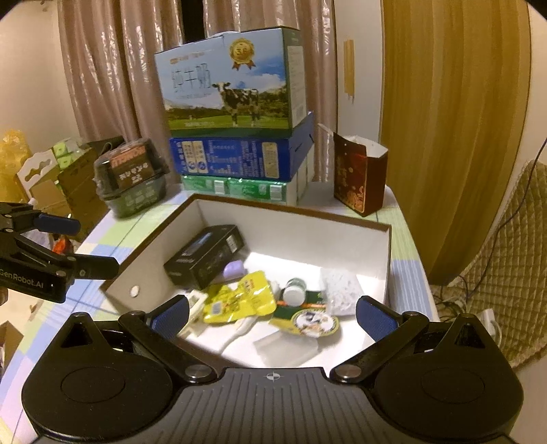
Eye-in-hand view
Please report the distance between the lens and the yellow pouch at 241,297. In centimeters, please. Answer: 38.2 centimeters.
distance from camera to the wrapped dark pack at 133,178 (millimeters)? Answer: 570 millimeters.
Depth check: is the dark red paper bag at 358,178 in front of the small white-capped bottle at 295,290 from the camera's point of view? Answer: Nope.
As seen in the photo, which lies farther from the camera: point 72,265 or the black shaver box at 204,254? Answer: The black shaver box at 204,254.
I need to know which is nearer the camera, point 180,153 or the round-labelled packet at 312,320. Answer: The round-labelled packet at 312,320.
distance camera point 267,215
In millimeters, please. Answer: 416 millimeters.
